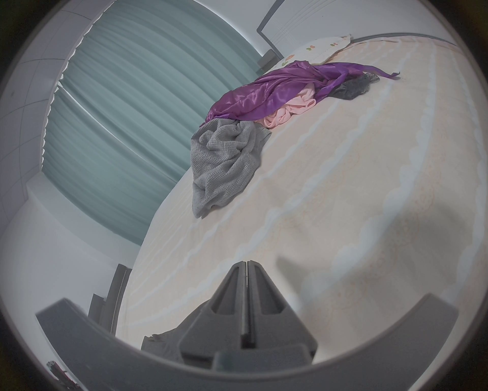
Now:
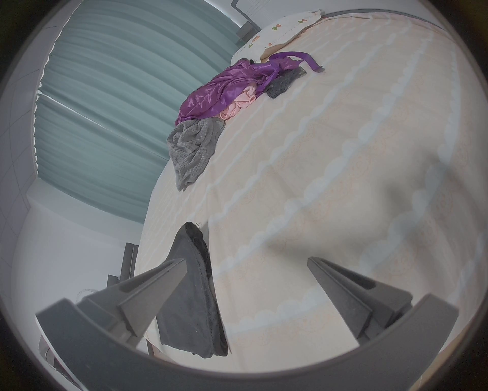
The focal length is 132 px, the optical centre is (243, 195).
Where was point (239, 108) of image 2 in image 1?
[291, 114]
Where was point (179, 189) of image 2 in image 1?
[197, 215]
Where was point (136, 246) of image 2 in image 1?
[128, 270]
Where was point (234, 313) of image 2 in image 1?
out of view
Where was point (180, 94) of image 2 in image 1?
[198, 116]
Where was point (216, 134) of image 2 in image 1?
[260, 142]
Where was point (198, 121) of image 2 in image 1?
[237, 122]
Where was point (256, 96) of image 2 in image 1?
[317, 100]
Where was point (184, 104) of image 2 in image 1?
[218, 102]
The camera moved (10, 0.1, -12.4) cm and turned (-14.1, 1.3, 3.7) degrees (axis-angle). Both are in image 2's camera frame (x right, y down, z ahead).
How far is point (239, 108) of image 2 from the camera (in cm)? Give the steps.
Same point in image 1: (291, 114)
Lens distortion: too large to triangulate
Depth by eye ≈ 33.7 cm
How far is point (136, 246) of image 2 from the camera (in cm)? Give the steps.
Same point in image 1: (128, 270)
Lens distortion: too large to triangulate
Depth by eye ≈ 190.3 cm
